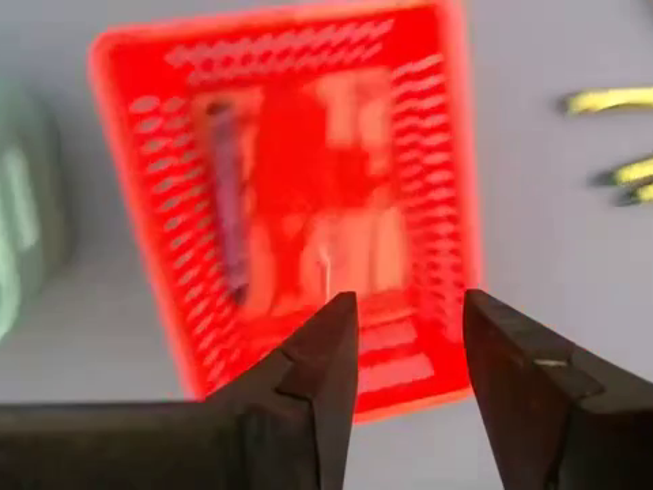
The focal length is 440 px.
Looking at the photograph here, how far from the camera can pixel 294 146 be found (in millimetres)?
200

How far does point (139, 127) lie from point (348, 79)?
0.089m

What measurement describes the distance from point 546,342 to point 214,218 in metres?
0.158

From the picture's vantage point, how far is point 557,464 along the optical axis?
62mm

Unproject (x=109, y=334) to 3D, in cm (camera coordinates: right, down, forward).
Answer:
(-10.1, 4.2, 21.6)

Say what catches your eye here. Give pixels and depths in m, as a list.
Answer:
- purple crayon (226, 192): 0.198 m
- red tray (410, 82): 0.172 m

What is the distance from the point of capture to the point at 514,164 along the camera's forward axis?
0.211 meters

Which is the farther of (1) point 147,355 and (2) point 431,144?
(1) point 147,355

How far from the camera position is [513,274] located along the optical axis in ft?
0.739

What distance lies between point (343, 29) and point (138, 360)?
0.175m

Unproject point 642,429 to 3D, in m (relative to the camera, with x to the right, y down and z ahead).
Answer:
(0.034, 0.020, 0.045)

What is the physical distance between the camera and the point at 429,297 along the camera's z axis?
0.202 m

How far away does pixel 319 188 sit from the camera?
20.5 cm

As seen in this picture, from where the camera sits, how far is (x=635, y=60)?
20.3 centimetres

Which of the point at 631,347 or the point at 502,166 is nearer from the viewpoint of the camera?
the point at 502,166

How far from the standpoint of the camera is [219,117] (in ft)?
0.623

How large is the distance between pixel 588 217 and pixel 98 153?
0.775ft

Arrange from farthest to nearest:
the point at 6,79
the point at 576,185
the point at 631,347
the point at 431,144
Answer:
1. the point at 631,347
2. the point at 576,185
3. the point at 6,79
4. the point at 431,144
